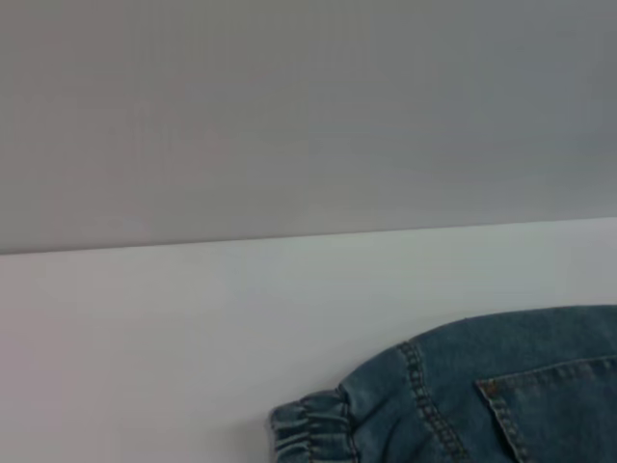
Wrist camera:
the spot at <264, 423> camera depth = 12.9 in
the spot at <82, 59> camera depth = 12.6 in
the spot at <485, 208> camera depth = 18.1 in
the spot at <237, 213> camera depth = 16.5 in
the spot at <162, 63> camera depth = 13.0 in
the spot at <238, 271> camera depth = 16.5 in
